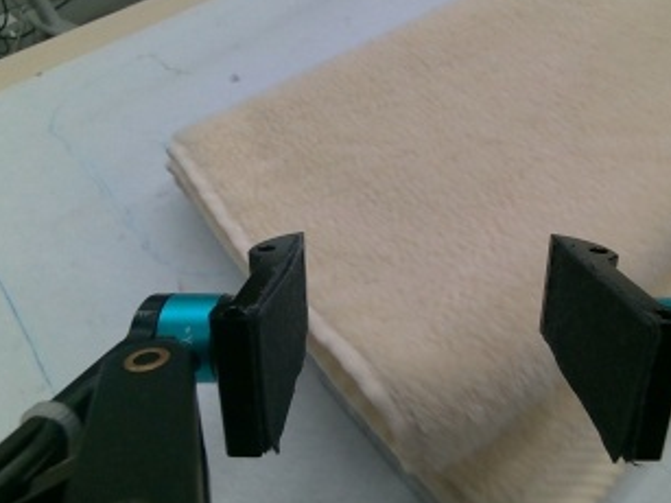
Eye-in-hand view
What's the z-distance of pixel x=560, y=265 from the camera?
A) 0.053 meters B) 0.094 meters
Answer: B
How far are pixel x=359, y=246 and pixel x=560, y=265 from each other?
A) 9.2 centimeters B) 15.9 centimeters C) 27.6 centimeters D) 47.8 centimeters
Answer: A
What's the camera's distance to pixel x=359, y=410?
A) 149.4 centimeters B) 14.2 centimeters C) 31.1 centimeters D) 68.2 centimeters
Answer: B
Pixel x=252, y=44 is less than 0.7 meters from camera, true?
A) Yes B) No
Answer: A
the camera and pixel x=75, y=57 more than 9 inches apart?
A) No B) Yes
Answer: B
